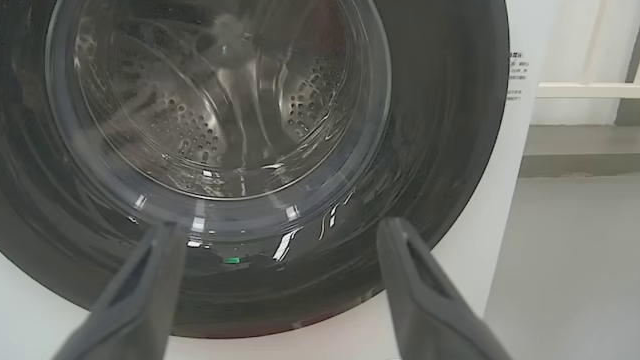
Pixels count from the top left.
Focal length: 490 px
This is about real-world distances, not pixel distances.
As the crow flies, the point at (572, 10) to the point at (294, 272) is 1235 millimeters.
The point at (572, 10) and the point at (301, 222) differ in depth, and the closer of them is the point at (301, 222).
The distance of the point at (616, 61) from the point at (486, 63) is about 1269 millimeters.
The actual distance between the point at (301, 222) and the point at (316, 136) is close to 90 millimeters.
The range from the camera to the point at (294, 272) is 484 millimeters.
